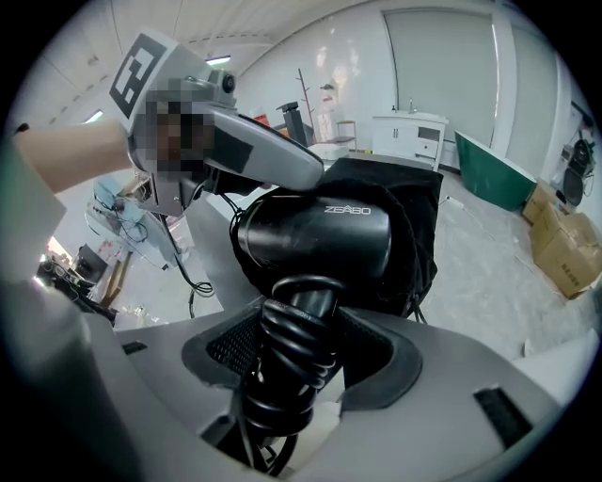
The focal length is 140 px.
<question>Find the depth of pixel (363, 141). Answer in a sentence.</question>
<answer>Pixel (363, 141) is at a depth of 2.209 m.</answer>
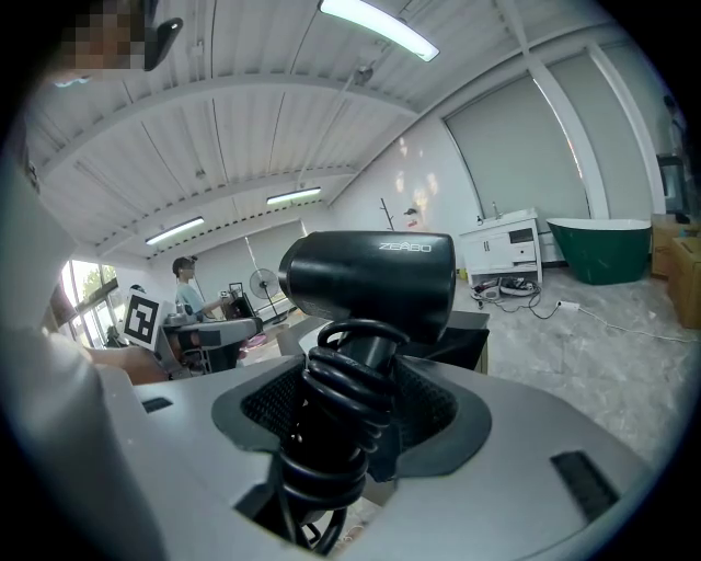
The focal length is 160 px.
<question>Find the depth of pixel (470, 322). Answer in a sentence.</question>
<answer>Pixel (470, 322) is at a depth of 0.360 m.</answer>
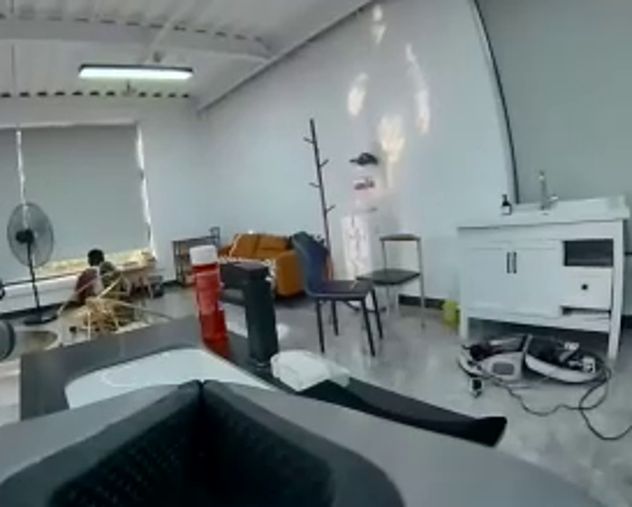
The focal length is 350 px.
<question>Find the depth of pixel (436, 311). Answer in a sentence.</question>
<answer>Pixel (436, 311) is at a depth of 3.077 m.</answer>
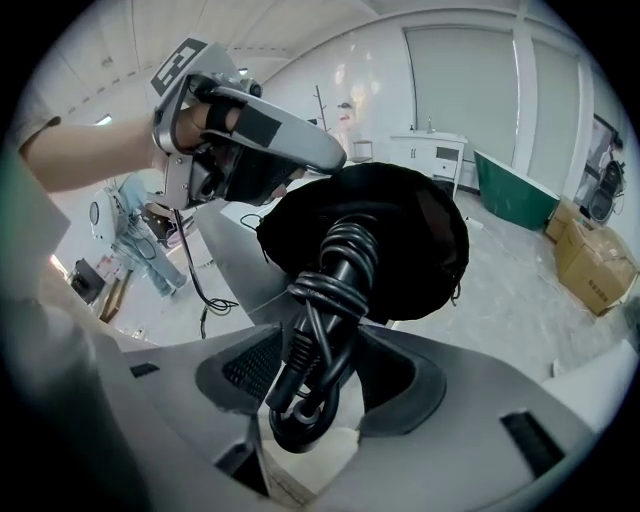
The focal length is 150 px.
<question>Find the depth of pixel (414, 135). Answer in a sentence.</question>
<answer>Pixel (414, 135) is at a depth of 1.481 m.</answer>
